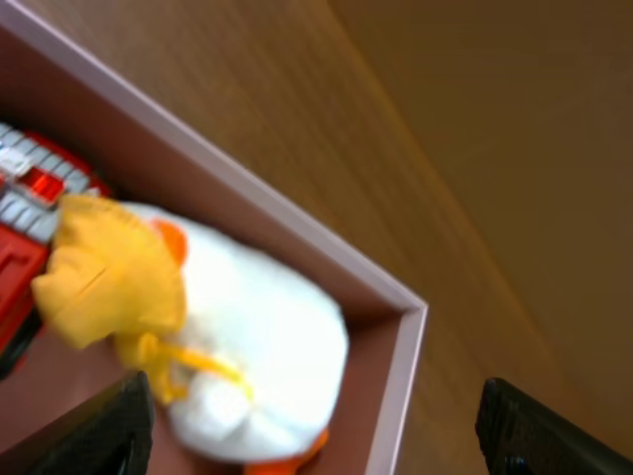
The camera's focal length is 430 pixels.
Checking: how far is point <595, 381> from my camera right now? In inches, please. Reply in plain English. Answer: 15.6 inches or so.
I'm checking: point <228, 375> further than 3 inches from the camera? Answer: Yes.
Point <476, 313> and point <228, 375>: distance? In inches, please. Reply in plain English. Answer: About 10.3 inches.
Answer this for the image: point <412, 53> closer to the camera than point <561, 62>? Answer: No.
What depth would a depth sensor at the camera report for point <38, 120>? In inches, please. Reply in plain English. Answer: 6.2 inches.
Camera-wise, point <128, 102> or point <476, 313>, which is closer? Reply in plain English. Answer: Point <128, 102> is nearer.
